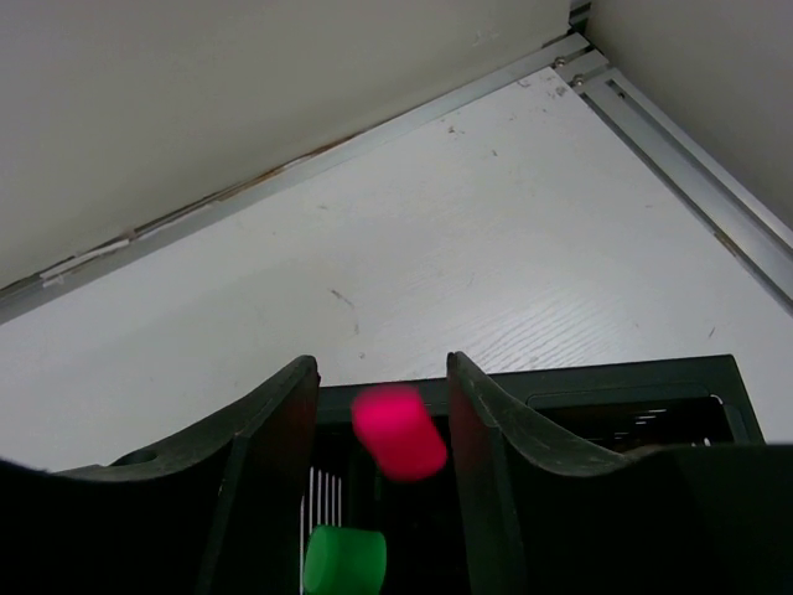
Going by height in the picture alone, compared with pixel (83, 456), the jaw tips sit higher.
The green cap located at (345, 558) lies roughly 91mm from the fingertips.
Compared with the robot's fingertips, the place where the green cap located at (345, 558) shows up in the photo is lower.
